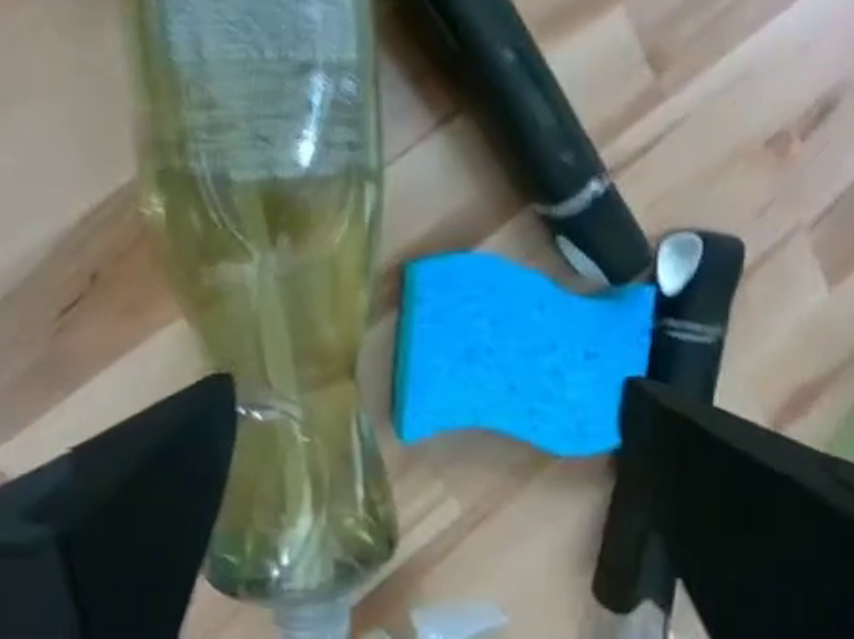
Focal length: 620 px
finger-to-blue sponge at column 520, row 352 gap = 12.6 cm
